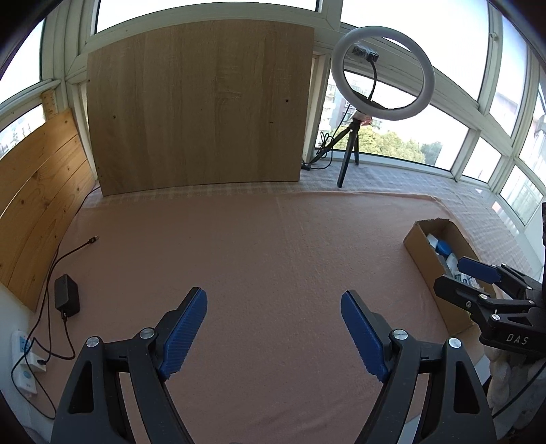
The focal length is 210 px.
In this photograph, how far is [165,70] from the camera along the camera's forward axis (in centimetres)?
30.7

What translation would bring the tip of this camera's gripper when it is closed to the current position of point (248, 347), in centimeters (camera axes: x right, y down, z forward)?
(-3.5, 12.1, 12.5)

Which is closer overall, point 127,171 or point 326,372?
point 326,372

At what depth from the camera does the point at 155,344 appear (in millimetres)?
65

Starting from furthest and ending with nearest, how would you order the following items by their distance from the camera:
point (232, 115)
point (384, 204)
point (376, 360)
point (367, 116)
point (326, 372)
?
point (384, 204), point (367, 116), point (232, 115), point (326, 372), point (376, 360)

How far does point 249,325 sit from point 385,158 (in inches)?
30.24

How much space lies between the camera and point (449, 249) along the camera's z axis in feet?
1.294

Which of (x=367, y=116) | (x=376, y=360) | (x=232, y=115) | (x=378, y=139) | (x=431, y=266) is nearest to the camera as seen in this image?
(x=376, y=360)

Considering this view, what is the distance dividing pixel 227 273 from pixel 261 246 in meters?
0.082

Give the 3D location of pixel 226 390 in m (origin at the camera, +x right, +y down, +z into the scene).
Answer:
(-0.061, 0.202, 0.209)

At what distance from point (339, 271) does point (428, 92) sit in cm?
46.4

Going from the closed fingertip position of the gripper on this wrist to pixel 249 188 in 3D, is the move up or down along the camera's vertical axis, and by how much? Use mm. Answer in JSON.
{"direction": "up", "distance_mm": 143}

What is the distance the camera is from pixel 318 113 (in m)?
0.503

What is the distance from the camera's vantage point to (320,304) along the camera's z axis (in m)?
0.310

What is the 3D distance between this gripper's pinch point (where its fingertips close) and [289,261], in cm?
23.5

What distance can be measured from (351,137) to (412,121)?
0.396 metres

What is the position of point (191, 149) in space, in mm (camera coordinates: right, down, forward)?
(-193, -195, 434)

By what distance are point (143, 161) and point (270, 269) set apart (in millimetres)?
397

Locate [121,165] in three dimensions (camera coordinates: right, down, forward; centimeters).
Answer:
(-38.4, -16.9, 40.7)

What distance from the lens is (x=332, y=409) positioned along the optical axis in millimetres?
197

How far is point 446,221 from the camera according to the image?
40.8 cm

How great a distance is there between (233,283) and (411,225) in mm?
461

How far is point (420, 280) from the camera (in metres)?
0.352

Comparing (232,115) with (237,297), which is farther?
(232,115)

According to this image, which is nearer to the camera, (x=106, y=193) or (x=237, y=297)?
(x=237, y=297)

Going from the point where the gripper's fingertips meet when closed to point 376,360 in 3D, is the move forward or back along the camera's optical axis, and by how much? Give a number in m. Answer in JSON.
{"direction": "back", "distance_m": 0.066}

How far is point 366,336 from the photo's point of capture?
78 millimetres
